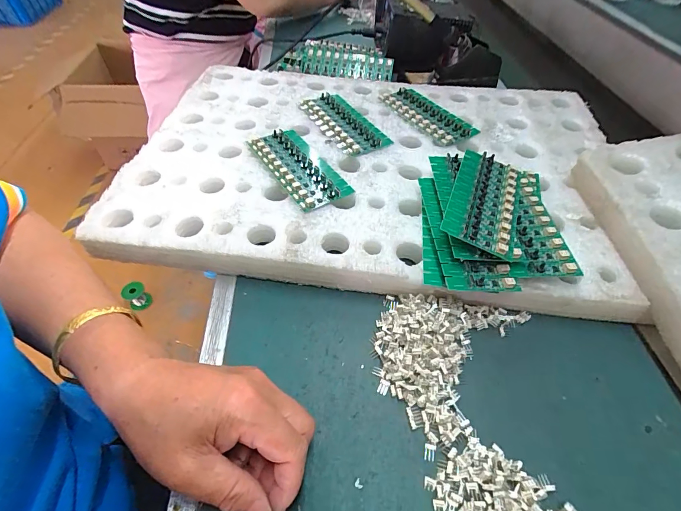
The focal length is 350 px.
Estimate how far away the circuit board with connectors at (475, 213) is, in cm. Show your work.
Opposite edges: (485, 153), (485, 252)
True size ≈ 9.3 cm
Size in the image = 252 − 153 = 99 px
Distance = focal length × true size ÷ size in the image = 350 × 9.3 ÷ 99 = 32.9 cm
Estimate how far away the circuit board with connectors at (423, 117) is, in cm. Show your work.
Opposite edges: (384, 93), (460, 141)
True size ≈ 12.2 cm
Size in the image = √((460 − 384)² + (141 − 93)²) = 90 px
Distance = focal length × true size ÷ size in the image = 350 × 12.2 ÷ 90 = 47.4 cm
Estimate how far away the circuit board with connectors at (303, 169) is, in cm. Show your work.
Opposite edges: (247, 142), (353, 192)
True size ≈ 13.0 cm
Size in the image = √((353 − 247)² + (192 − 142)²) = 117 px
Distance = focal length × true size ÷ size in the image = 350 × 13.0 ÷ 117 = 38.9 cm
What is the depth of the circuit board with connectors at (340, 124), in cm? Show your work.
Opposite edges: (299, 105), (392, 142)
True size ≈ 13.0 cm
Size in the image = √((392 − 299)² + (142 − 105)²) = 100 px
Distance = focal length × true size ÷ size in the image = 350 × 13.0 ÷ 100 = 45.5 cm
